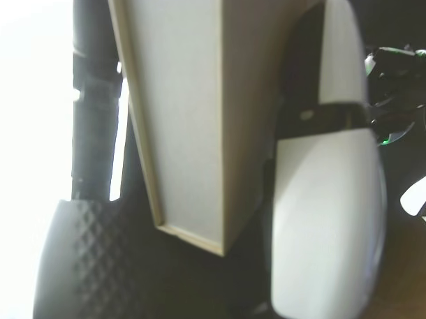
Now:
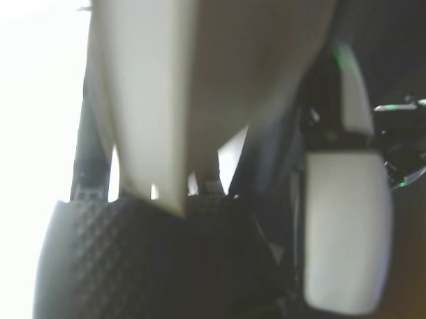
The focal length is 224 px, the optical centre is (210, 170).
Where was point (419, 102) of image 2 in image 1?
[417, 51]
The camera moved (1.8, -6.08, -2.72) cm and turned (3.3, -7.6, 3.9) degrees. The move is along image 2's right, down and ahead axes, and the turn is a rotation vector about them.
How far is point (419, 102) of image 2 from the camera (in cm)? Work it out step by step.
Same point in image 1: (417, 51)
Lens distortion: too large to triangulate
Depth by eye ≈ 23.2 cm
